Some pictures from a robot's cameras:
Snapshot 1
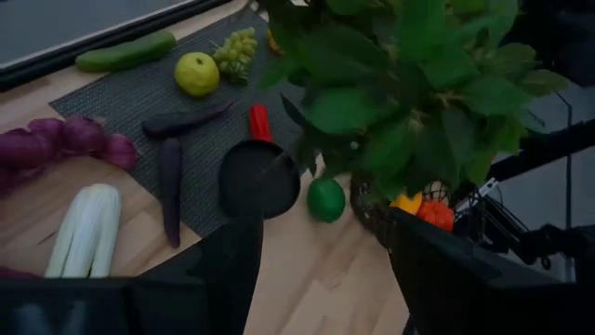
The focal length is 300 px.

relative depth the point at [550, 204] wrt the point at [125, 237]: 2294 millimetres.
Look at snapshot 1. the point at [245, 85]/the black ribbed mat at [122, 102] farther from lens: The point at [245, 85].
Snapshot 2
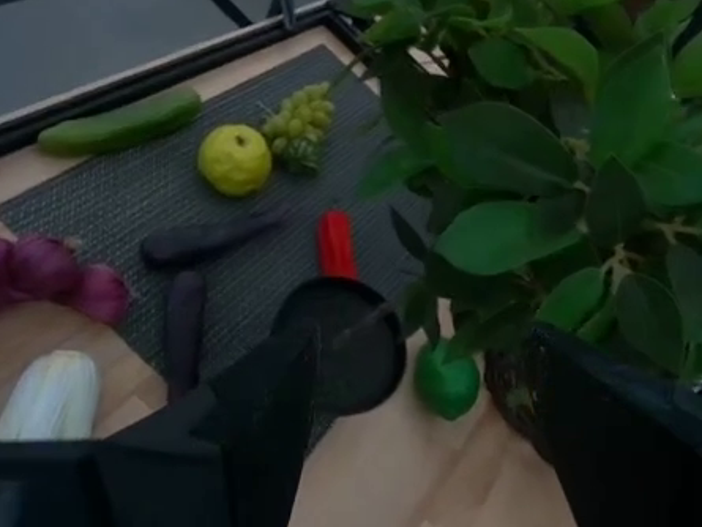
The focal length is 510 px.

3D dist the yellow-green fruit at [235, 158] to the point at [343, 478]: 330 millimetres.
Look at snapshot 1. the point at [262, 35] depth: 699 millimetres.
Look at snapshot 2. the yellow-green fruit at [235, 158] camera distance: 526 millimetres.
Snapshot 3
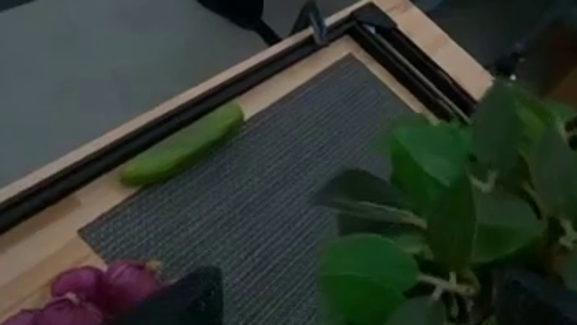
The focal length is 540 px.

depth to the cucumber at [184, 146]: 601 millimetres.
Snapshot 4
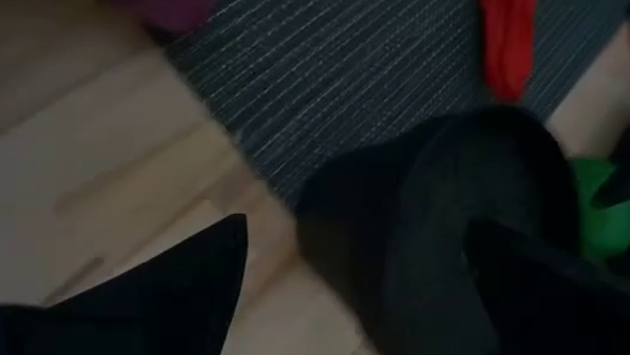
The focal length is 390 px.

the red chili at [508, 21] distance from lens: 265 millimetres.
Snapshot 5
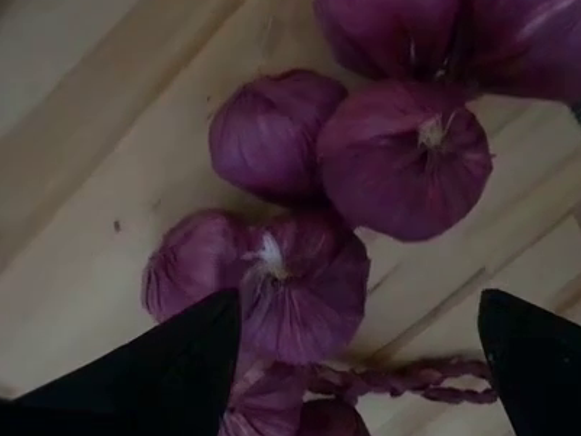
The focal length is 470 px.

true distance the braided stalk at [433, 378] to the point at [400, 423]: 55 millimetres.
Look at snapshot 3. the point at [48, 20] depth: 1805 millimetres.
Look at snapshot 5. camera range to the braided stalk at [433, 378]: 257 millimetres.
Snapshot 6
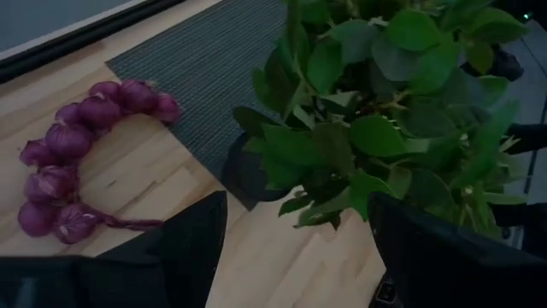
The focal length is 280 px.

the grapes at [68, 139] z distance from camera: 341 millimetres.
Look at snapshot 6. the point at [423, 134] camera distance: 154 millimetres.
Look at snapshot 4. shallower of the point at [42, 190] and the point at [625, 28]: The point at [42, 190].
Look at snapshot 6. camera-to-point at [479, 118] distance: 170 millimetres.
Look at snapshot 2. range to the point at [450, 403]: 506 millimetres.
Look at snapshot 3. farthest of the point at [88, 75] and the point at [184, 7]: The point at [184, 7].
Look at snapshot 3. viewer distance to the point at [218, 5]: 2098 millimetres.
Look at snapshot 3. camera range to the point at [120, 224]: 550 millimetres.
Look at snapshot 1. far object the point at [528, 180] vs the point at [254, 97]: The point at [528, 180].
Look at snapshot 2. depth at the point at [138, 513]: 41 millimetres.
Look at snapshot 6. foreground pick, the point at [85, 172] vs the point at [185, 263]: The point at [185, 263].
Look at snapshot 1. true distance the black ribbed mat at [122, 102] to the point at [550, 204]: 3420 millimetres.
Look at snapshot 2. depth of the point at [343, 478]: 478 millimetres.
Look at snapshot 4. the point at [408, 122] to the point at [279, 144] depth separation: 42 millimetres.
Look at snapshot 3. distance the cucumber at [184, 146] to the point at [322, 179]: 175 millimetres.
